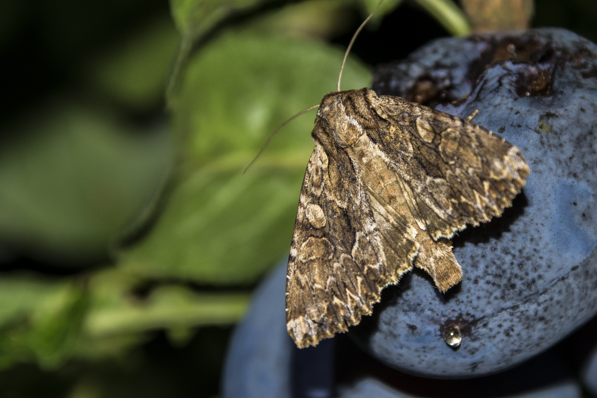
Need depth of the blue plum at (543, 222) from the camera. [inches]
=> The blue plum at (543, 222) lies at roughly 3.4 in from the camera.
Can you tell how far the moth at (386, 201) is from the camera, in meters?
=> Measured from the camera, the moth at (386, 201) is 0.100 m away.
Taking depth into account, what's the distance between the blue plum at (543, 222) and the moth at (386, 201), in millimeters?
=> The actual distance between the blue plum at (543, 222) and the moth at (386, 201) is close to 18 mm.
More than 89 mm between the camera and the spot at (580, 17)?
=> yes
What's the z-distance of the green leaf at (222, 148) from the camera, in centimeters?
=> The green leaf at (222, 148) sits 13.0 cm from the camera.
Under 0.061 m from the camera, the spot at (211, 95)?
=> no
